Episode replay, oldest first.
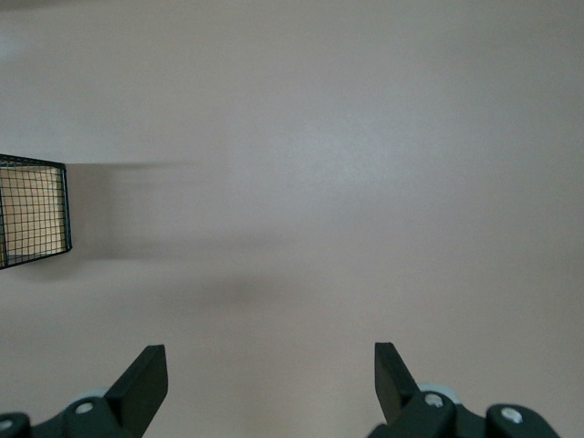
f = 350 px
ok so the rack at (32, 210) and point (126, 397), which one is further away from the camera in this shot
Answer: rack at (32, 210)
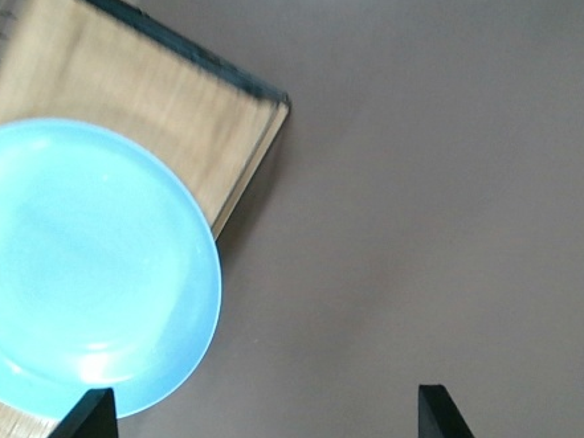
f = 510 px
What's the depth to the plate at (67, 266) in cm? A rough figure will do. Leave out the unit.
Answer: 32
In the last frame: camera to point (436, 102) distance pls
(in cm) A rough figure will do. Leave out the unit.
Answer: 44
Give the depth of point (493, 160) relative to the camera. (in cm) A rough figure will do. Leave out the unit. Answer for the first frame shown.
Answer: 63
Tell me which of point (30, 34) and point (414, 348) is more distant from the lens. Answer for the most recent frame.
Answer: point (414, 348)
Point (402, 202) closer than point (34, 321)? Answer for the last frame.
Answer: no
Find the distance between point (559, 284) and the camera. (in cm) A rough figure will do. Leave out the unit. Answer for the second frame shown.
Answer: 47
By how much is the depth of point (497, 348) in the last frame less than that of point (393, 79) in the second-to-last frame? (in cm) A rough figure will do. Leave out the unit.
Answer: 13
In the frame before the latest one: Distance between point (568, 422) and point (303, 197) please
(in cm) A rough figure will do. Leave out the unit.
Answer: 66
